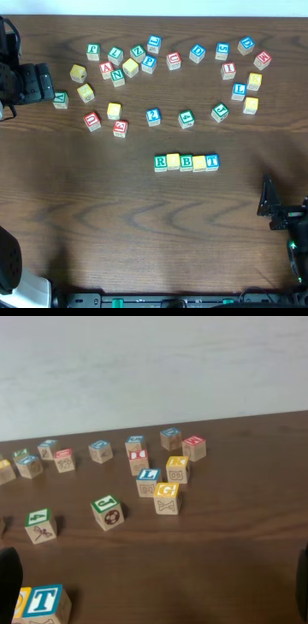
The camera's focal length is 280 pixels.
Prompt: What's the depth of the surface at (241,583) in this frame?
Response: About 265 mm.

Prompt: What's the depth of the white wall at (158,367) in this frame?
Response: About 554 mm.

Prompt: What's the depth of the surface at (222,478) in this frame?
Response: About 412 mm.

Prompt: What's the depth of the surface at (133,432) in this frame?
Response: About 603 mm.

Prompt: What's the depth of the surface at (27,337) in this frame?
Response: About 543 mm.

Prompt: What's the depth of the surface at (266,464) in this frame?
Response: About 428 mm.

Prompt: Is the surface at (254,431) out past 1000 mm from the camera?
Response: Nope.

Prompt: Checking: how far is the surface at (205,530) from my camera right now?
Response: About 331 mm.

